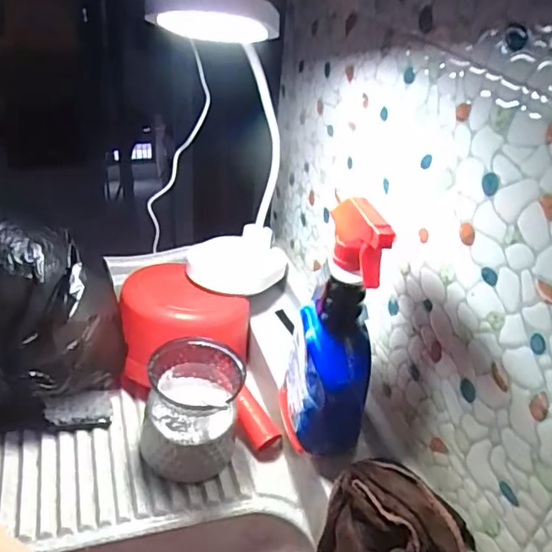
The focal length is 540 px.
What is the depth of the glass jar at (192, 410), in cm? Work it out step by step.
Edge pixels: (192, 337), (192, 483)
Physical span ≈ 16.1 cm
Span in pixels = 483 - 337 = 146 px
Distance from the camera = focal length * physical span / span in pixels = 540 * 16.1 / 146 = 59.5 cm
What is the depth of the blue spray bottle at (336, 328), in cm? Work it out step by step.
Edge pixels: (362, 197), (310, 455)
Physical span ≈ 24.9 cm
Span in pixels = sqrt((362 - 310)^2 + (455 - 197)^2) = 263 px
Distance from the camera = focal length * physical span / span in pixels = 540 * 24.9 / 263 = 51.1 cm
